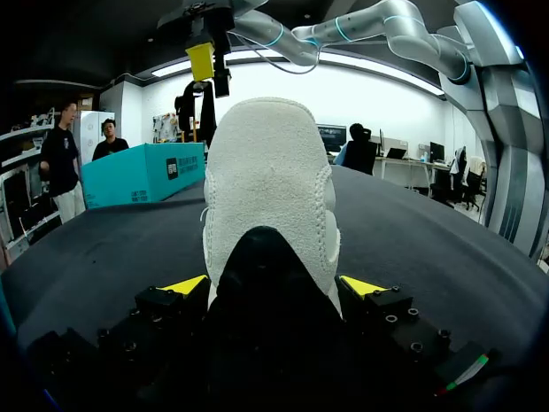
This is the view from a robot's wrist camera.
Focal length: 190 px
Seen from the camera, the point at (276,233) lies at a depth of 0.07 m.
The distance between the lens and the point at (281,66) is 2.60 m.
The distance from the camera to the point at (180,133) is 2.79 m.
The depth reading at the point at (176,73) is 2.49 m.
